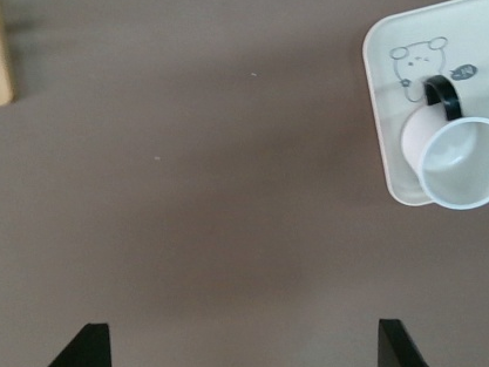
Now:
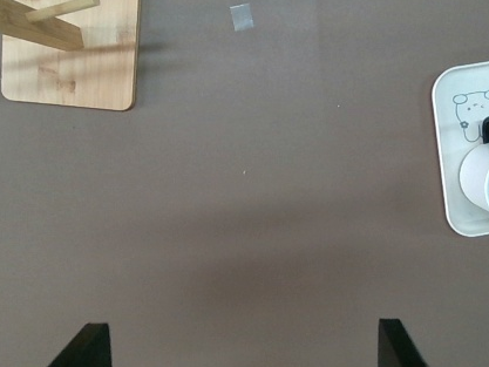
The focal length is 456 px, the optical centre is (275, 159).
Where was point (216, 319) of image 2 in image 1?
[155, 304]
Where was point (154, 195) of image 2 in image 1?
[62, 191]
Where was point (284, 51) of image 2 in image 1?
[179, 14]
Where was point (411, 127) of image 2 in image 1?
[342, 91]
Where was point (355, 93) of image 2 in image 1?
[272, 57]
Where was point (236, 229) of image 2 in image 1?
[158, 218]
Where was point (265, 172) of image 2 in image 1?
[180, 157]
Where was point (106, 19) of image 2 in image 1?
out of view
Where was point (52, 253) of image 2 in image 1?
out of view
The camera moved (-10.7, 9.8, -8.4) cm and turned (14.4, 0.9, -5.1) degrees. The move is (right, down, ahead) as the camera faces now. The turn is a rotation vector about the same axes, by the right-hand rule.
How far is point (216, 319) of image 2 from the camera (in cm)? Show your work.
Same point in image 1: (155, 304)
Lens distortion: small
With the camera's turn undone = (155, 304) rotated by (-14.4, -0.9, 5.1) degrees = (113, 432)
Parallax in y = 432 - 319 = 113 px
Pixels from centre = 432 - 159 = 273 px
Depth = (focal length · move down - pixels from centre · move ahead) / parallax = (456 · 9.8 - 273 · (-8.4)) / 113 = (4468.8 - (-2293.2)) / 113 = 6762 / 113 = 59.8 cm
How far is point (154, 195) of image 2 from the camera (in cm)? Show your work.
Same point in image 1: (62, 191)
Lens distortion: small
With the camera's turn undone = (62, 191) rotated by (-14.4, -0.9, 5.1) degrees = (36, 290)
Parallax in x = 36 - 154 = -118 px
Pixels from centre = 36 - 275 = -239 px
Depth = (focal length · move right - pixels from centre · move ahead) / parallax = (456 · (-10.7) - (-239) · (-8.4)) / (-118) = (-4879.2 - 2007.6) / (-118) = -6886.8 / (-118) = 58.4 cm
